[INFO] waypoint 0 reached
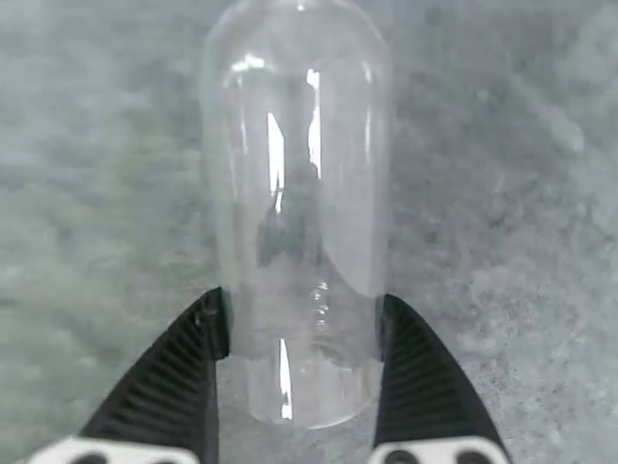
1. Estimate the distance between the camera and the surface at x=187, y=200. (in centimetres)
14.5
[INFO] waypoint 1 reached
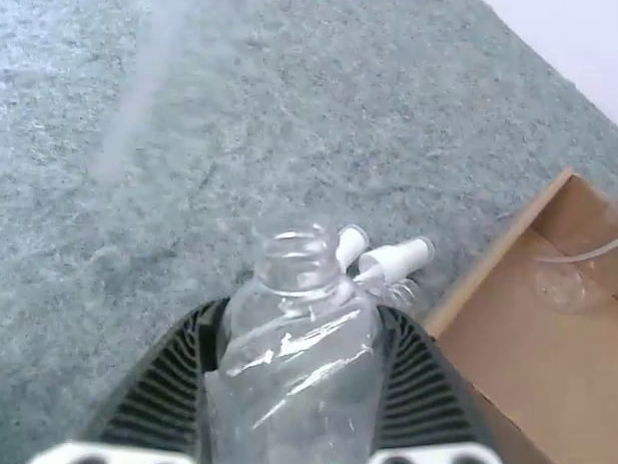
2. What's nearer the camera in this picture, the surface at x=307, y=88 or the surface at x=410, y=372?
surface at x=410, y=372
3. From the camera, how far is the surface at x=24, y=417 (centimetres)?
20.8
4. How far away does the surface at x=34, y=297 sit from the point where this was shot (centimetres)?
23.1
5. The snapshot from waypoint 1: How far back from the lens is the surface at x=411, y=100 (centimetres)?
38.0
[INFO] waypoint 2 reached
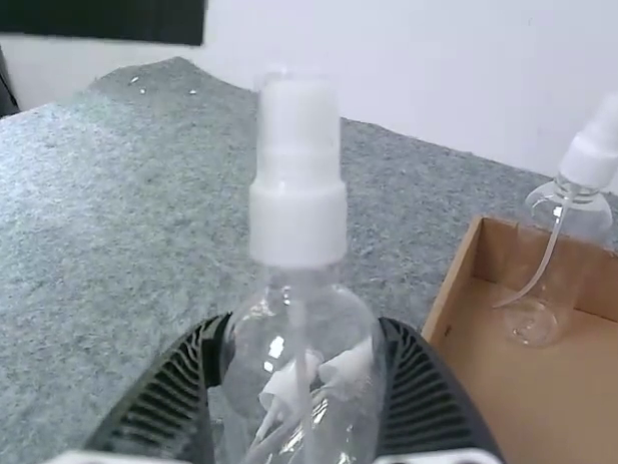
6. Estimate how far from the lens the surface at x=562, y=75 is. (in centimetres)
37.8
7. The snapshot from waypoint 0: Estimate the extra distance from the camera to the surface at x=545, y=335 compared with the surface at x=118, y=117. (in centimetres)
3.3
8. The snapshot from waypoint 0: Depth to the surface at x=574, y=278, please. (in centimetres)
16.5
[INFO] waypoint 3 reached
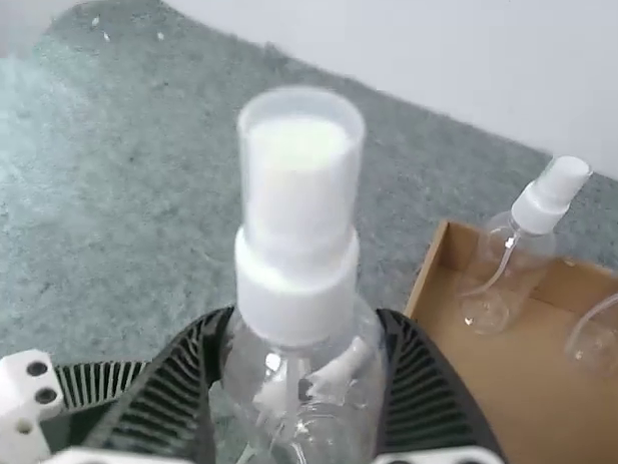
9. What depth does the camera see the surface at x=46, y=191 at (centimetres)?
45.9
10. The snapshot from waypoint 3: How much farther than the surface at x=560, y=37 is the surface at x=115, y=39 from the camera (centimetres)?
18.5
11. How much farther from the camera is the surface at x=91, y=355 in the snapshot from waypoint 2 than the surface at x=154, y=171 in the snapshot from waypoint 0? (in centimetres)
13.3
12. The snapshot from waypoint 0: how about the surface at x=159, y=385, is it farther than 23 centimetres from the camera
no
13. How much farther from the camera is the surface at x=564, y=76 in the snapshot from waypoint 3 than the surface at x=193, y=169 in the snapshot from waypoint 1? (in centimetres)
16.3
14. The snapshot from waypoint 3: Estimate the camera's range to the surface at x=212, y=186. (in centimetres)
45.9
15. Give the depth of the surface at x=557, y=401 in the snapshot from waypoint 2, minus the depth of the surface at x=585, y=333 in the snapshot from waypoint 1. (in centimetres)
-5.6
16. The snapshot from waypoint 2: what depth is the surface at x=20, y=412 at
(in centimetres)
25.1
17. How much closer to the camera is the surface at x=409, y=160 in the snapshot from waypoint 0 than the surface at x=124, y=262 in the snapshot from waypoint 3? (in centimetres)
26.4
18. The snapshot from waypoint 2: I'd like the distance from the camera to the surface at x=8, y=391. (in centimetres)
26.2
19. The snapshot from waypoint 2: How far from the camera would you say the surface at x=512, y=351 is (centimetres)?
27.6
